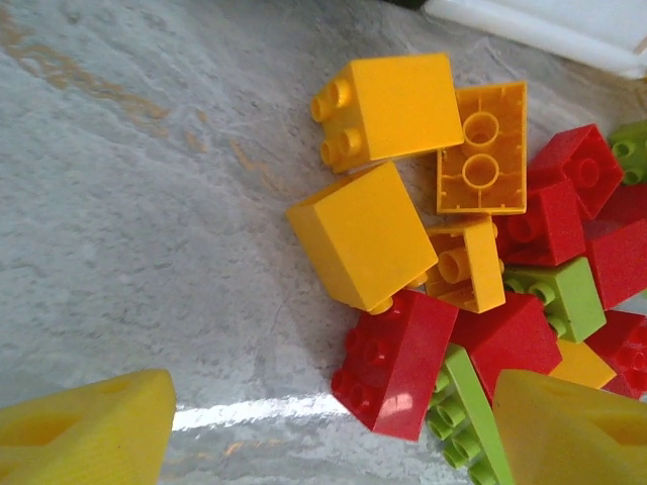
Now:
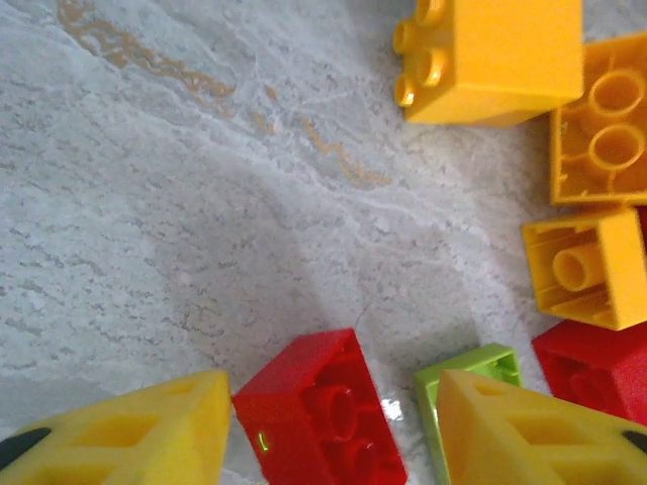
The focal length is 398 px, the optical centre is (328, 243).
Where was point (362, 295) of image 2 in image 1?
[282, 290]
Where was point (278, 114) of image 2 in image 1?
[208, 135]
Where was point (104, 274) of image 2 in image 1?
[46, 276]
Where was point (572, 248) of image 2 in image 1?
[450, 249]
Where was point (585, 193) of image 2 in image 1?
[459, 206]
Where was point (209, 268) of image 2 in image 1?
[146, 269]
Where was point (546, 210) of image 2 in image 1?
[434, 218]
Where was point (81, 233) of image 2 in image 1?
[23, 239]
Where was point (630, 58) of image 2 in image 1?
[490, 102]
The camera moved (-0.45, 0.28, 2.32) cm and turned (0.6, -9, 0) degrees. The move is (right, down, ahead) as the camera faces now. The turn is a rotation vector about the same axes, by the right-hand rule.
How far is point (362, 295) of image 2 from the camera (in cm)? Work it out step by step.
Same point in image 1: (282, 290)
Lens distortion: small
Without the rotation = (282, 290) rotated by (-0.6, 9, 0) degrees = (345, 294)
Shift in x = 345 − 362 = -17 px
Pixels from centre = 345 − 328 = 17 px
Depth = (focal length × move right − pixels from centre × move ahead) ÷ shift = (398 × (-0.45) − 17 × 2.32) ÷ (-17) = (-179.1 − 39.44) ÷ (-17) = -218.54 ÷ (-17) = 12.9 cm
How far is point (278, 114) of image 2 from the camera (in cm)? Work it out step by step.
Same point in image 1: (208, 135)
Lens distortion: small
Without the rotation = (208, 135) rotated by (-0.6, 9, 0) degrees = (274, 143)
Shift in y = 143 − 114 = 29 px
Pixels from centre = 143 − 243 = -100 px
Depth = (focal length × move down − pixels from centre × move ahead) ÷ shift = (398 × 0.28 − (-100) × 2.32) ÷ 29 = (111.44 − (-232)) ÷ 29 = 343.44 ÷ 29 = 11.8 cm
